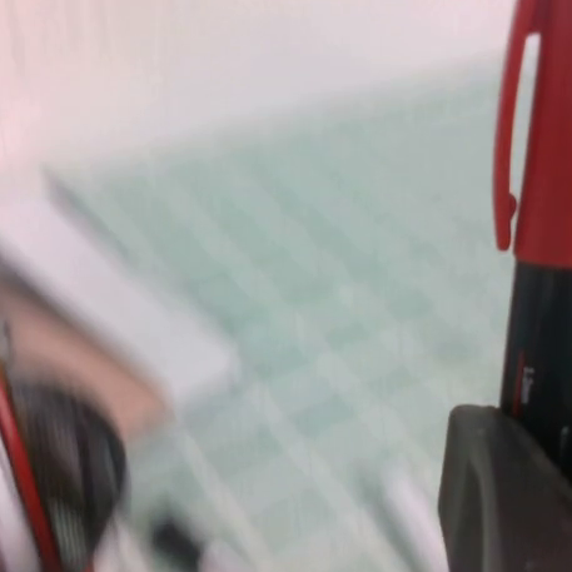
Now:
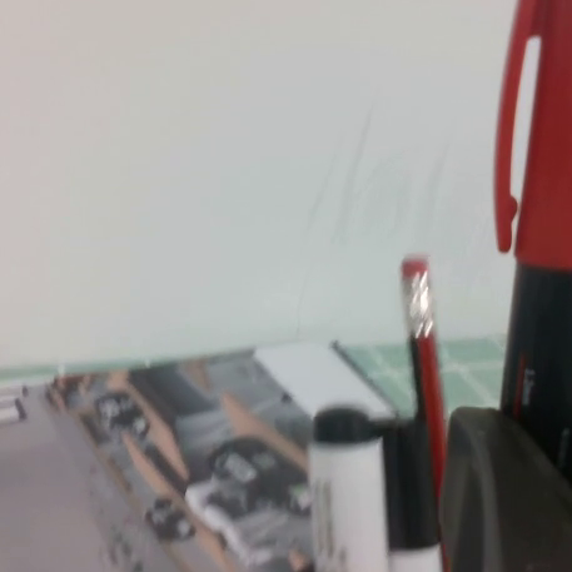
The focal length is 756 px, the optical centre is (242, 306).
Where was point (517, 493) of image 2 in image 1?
on the gripper
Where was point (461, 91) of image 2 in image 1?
out of view
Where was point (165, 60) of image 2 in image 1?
out of view
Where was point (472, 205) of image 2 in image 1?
[173, 81]
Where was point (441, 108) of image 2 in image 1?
out of view
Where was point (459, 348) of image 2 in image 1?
[188, 212]
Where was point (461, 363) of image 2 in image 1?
[185, 227]
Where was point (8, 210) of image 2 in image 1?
out of view
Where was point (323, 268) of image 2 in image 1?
[39, 160]
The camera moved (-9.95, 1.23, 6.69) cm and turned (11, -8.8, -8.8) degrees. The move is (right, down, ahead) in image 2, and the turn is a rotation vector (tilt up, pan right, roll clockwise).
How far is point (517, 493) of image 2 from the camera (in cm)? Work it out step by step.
Same point in image 1: it moves with the camera, so can't triangulate
Depth ≈ 8.5 cm
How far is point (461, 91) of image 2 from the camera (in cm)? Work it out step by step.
Same point in image 1: out of view, so can't triangulate
Depth ≈ 46.4 cm
